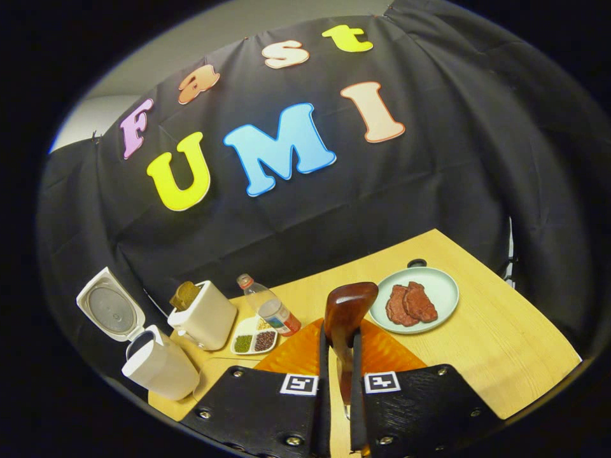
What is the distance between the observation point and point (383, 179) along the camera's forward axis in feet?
2.38

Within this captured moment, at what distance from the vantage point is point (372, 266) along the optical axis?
61.2cm

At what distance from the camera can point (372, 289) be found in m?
0.09

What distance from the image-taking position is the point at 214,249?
0.86 metres

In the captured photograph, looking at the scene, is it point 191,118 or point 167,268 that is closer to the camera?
point 191,118

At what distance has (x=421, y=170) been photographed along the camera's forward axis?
2.233 ft

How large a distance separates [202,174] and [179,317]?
62.9 centimetres

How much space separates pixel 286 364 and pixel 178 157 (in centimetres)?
98.6

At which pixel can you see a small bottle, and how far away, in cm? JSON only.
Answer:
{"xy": [269, 305], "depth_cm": 40.5}

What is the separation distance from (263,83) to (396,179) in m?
0.74

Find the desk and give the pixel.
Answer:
(502, 344)

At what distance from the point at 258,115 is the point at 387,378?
35.01 inches

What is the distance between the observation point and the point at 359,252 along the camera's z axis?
0.84 metres

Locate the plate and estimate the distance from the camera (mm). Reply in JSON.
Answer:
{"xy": [438, 283], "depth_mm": 381}

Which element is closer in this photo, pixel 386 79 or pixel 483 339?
pixel 483 339

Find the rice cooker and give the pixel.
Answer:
[152,359]

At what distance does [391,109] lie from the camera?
2.038 feet

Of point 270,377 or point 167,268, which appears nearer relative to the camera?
point 270,377

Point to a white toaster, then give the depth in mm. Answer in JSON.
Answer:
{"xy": [203, 315], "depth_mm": 514}

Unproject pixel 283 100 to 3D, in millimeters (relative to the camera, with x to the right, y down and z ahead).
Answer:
(-112, -579, 660)

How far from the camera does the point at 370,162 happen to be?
0.71m

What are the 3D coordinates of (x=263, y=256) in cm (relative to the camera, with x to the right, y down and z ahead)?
(-18.5, 13.4, 86.7)
